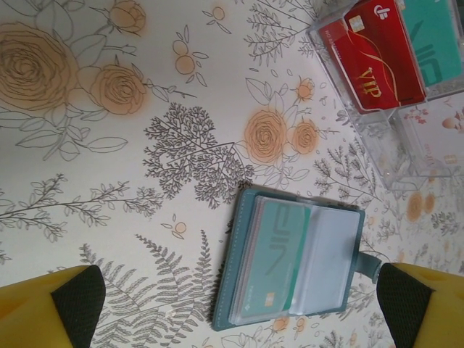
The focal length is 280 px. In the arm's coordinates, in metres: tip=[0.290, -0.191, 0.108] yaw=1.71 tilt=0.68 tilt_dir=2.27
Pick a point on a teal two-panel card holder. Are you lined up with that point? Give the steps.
Teal two-panel card holder: pixel (293, 257)
Going straight down, the gripper lands at: (150, 218)
Offset right in the image ≈ 0.112 m
Offset up in the image ≈ -0.049 m
Image right, in the arm's axes = (cos(yaw), sin(yaw)) = (cos(1.71), sin(1.71)) = (-0.139, 0.990)
Image up, in the arm's axes = (-sin(yaw), cos(yaw)) = (-0.990, -0.139)
Move = offset right × image right + offset up × image up = 0.112 × (-0.139, 0.990) + (-0.049) × (-0.990, -0.139) = (0.033, 0.118) m
Target = tip + move = (0.290, -0.191) + (0.033, 0.118) = (0.323, -0.073) m
Length of the move = √(0.033² + 0.118²) = 0.123 m
Lined up (within 0.02 m)? 0.123 ≥ 0.02, so no
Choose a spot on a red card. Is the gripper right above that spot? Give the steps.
Red card: pixel (367, 43)
Going straight down, the gripper lands at: (150, 218)
Offset right in the image ≈ 0.159 m
Offset up in the image ≈ 0.119 m
Image right, in the arm's axes = (cos(yaw), sin(yaw)) = (cos(1.71), sin(1.71)) = (-0.139, 0.990)
Image up, in the arm's axes = (-sin(yaw), cos(yaw)) = (-0.990, -0.139)
Move = offset right × image right + offset up × image up = 0.159 × (-0.139, 0.990) + 0.119 × (-0.990, -0.139) = (-0.140, 0.141) m
Target = tip + move = (0.290, -0.191) + (-0.140, 0.141) = (0.150, -0.050) m
Length of the move = √((-0.140)² + 0.141²) = 0.199 m
Lined up (within 0.02 m)? 0.199 ≥ 0.02, so no
